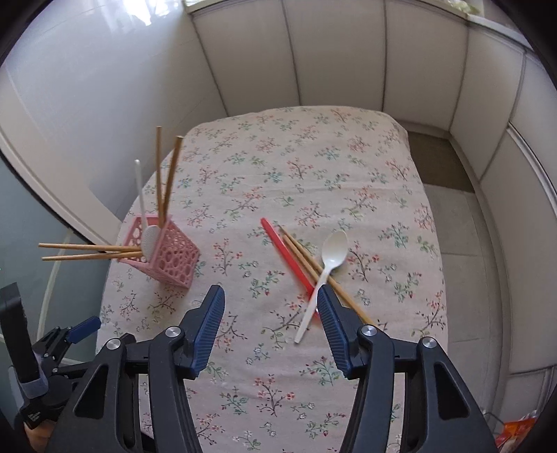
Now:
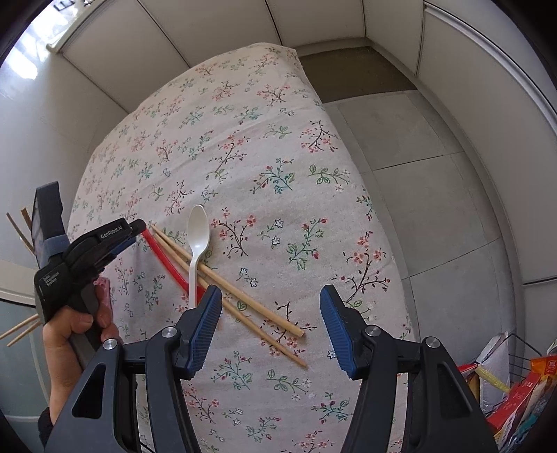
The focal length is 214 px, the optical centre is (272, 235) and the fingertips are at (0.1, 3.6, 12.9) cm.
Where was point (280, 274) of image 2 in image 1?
[385, 301]
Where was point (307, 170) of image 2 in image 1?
[416, 239]
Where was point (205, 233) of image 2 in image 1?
[340, 254]
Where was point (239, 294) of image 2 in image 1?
[356, 307]
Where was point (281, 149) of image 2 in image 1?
[401, 216]
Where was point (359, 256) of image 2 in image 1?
[434, 304]
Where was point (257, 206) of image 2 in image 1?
[381, 250]
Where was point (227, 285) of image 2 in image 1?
[348, 298]
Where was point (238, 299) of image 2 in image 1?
[354, 310]
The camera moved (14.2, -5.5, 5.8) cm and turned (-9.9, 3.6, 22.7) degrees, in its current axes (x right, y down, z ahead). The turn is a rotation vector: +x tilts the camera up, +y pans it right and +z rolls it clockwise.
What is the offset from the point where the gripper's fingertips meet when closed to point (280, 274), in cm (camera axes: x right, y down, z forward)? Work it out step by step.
Same point in image 1: (385, 301)
Lens distortion: too large to triangulate
Depth ≈ 20.3 cm
Right of the camera = (x − centre x) × depth ÷ focal length = (280 − 272) × 20.3 ÷ 214 = 0.8 cm
Down from the camera = (y − centre y) × depth ÷ focal length = (274 − 235) × 20.3 ÷ 214 = 3.7 cm
Offset = (right, down, depth) − fingertips = (0.8, 3.7, 20.3) − (0.1, 3.6, 12.9) = (0.7, 0.1, 7.4) cm
Between the fingers? no
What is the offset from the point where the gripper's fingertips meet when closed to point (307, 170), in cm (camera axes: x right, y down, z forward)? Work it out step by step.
Same point in image 1: (416, 239)
Lens distortion: too large to triangulate
Depth ≈ 22.0 cm
Right of the camera ≈ 3.8 cm
Down from the camera ≈ -6.9 cm
Offset = (right, down, depth) − fingertips = (3.8, -6.9, 22.0) − (0.1, 3.6, 12.9) = (3.7, -10.5, 9.1) cm
Between the fingers? no
